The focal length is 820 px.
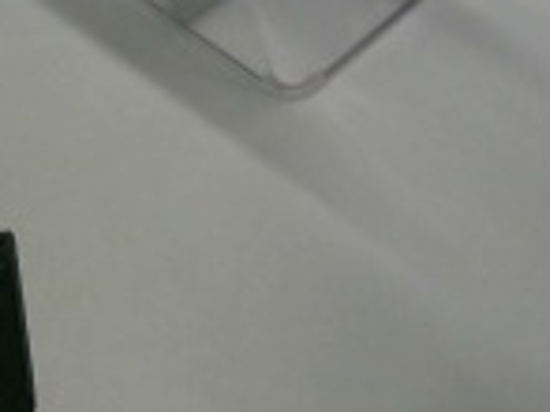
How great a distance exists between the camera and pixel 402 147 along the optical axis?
191mm

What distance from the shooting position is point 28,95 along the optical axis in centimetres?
21.8

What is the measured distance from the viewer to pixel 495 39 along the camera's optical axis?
0.672ft

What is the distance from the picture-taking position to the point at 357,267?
0.574 ft

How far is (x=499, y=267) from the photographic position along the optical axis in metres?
0.17

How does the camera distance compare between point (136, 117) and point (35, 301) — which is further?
point (136, 117)

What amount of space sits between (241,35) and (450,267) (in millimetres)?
74

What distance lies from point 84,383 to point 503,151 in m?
0.10

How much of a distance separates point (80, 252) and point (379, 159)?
71mm

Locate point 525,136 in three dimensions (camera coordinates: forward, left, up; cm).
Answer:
(18.7, -5.9, 1.6)

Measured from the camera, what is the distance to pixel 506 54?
20.2cm

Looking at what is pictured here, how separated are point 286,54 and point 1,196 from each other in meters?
0.08

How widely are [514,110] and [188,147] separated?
79 millimetres

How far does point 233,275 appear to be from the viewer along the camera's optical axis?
0.18 m

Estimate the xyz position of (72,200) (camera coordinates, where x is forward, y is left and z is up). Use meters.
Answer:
(0.196, 0.047, 0.001)

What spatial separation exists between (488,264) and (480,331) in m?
0.02

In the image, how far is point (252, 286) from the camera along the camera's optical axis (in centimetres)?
17.6

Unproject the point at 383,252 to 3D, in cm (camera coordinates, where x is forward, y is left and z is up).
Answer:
(17.6, -2.4, -1.0)

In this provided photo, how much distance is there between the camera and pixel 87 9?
0.764ft
